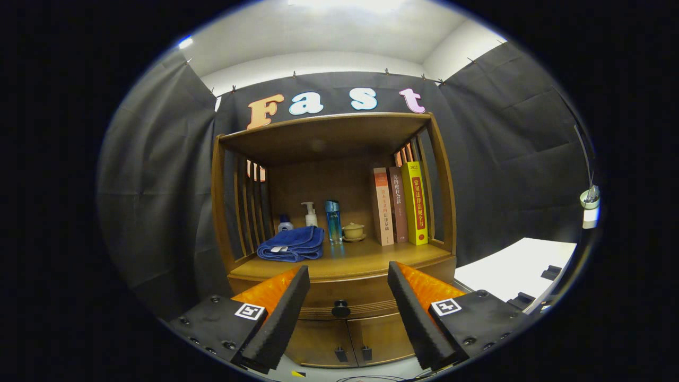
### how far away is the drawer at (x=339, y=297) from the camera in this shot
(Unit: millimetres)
approximately 314 mm

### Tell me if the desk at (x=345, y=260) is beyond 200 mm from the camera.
yes

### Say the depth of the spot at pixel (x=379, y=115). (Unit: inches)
approximately 14.6 in

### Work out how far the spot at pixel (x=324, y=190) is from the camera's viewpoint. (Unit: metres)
approximately 0.702 m

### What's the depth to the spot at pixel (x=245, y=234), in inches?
approximately 18.2 in

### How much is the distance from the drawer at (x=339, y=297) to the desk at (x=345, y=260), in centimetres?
approximately 12.5 cm

